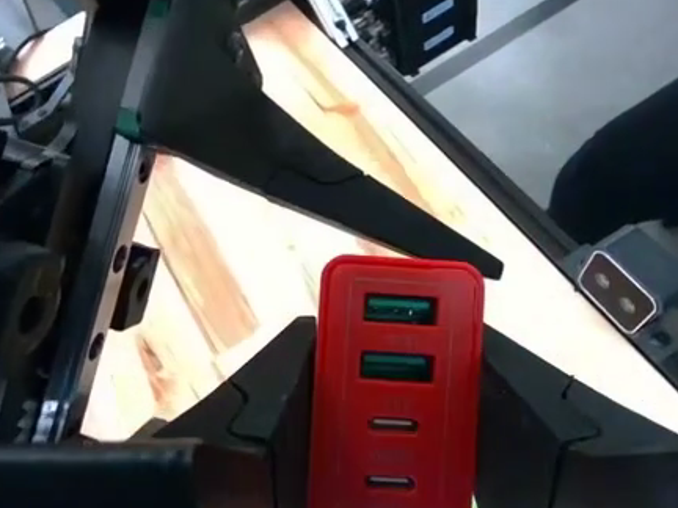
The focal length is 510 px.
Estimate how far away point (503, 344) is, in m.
0.090
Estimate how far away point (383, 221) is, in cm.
11.4
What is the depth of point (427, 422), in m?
0.084
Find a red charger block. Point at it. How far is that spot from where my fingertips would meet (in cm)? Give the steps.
Where the fingertips would meet: at (380, 348), depth: about 11.0 cm
Red charger block: at (400, 384), depth: about 8.4 cm
Ahead = object depth - fingertip depth = 8.4 - 11.0 = -2.6 cm
Right of the fingertips: about 0.1 cm
Down from the fingertips: about 0.2 cm
Total distance = sqrt(ahead^2 + right^2 + down^2) = sqrt((-2.6)^2 + 0.1^2 + 0.2^2) = 2.6 cm
